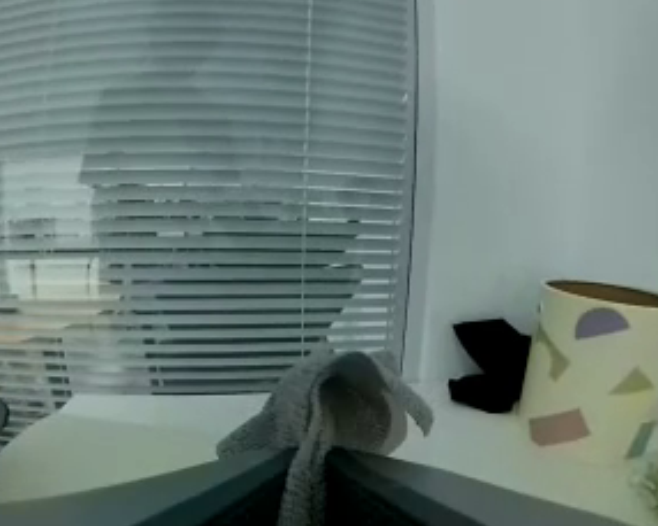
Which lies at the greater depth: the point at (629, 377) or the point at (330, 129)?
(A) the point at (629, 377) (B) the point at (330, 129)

B

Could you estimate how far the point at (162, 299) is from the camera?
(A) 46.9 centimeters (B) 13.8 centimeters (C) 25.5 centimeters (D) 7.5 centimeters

A

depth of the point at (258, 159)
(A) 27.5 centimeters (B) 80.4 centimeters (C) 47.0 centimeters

C

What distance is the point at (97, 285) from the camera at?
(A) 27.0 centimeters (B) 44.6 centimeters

B

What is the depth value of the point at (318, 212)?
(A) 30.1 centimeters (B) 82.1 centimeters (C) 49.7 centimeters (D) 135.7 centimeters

C

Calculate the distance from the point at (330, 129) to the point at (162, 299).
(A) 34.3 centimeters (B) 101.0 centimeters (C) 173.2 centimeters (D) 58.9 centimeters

A

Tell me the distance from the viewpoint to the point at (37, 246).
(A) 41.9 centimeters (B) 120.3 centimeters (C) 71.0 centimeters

A

